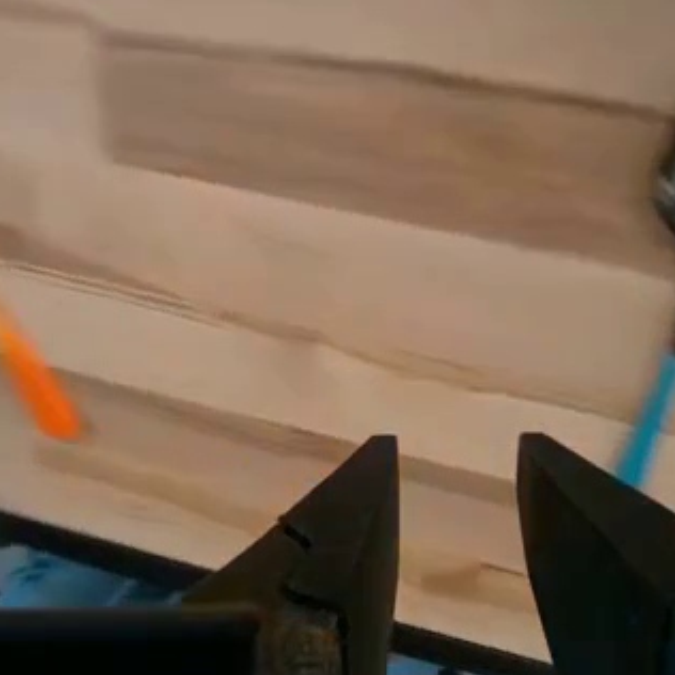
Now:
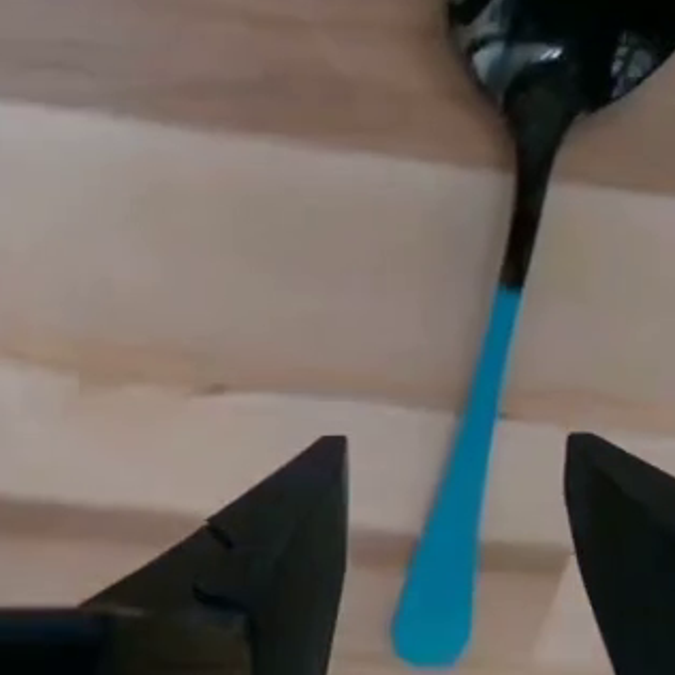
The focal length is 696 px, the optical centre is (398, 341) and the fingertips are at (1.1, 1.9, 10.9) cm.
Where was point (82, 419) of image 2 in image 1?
[395, 397]
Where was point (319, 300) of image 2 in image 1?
[550, 343]
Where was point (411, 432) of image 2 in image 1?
[600, 433]
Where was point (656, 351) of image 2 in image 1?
out of view
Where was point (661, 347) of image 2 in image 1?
out of view
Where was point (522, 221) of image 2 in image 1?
out of view
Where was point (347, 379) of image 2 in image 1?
[561, 393]
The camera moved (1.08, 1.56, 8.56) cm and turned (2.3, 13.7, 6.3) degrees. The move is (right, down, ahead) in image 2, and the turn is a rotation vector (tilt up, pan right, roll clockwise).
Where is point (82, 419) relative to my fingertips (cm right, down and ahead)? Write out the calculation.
In image 1: (395, 397)
Lens distortion: small
Without the rotation = (395, 397) rotated by (-2.3, -13.7, -6.3) degrees = (233, 437)
Disparity in x = 233 - 82 = 151 px
Pixels from centre = 233 - 398 = -165 px
Depth = (focal length × move right - pixels from centre × move ahead) / disparity = (696 × 1.08 - (-165) × 8.56) / 151 = (751.68 - (-1412.4)) / 151 = 2164.08 / 151 = 14.3 cm
Right of the camera = (x - centre x) × depth / focal length = (82 - 398) × 14.3 / 696 = -6.5 cm
Down from the camera = (y - centre y) × depth / focal length = (419 - 341) × 14.3 / 696 = 1.6 cm
From the fingertips = (right, down, depth) - fingertips = (-6.5, 1.6, 14.3) - (1.1, 1.9, 10.9) = (-7.6, -0.3, 3.4) cm
Between the fingers? no
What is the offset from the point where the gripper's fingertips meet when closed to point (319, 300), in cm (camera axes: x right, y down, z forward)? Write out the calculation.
In image 1: (550, 343)
Lens distortion: small
Without the rotation = (550, 343) rotated by (-2.3, -13.7, -6.3) degrees = (382, 363)
Disparity in x = 382 - 319 = 63 px
Pixels from centre = 382 - 398 = -16 px
Depth = (focal length × move right - pixels from centre × move ahead) / disparity = (696 × 1.08 - (-16) × 8.56) / 63 = (751.68 - (-136.96)) / 63 = 888.64 / 63 = 14.1 cm
Right of the camera = (x - centre x) × depth / focal length = (319 - 398) × 14.1 / 696 = -1.6 cm
Down from the camera = (y - centre y) × depth / focal length = (300 - 341) × 14.1 / 696 = -0.8 cm
From the fingertips = (right, down, depth) - fingertips = (-1.6, -0.8, 14.1) - (1.1, 1.9, 10.9) = (-2.7, -2.7, 3.2) cm
Between the fingers? no
